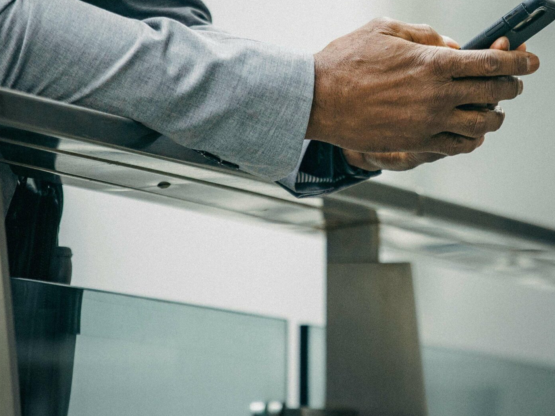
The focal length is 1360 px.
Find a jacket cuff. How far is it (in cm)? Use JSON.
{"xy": [263, 110], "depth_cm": 108.0}
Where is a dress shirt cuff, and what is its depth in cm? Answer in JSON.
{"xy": [323, 171], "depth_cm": 123.6}
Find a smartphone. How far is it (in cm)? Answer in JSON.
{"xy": [519, 23], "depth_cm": 113.4}
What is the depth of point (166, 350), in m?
1.09
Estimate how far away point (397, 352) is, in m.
1.29
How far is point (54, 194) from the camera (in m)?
1.11
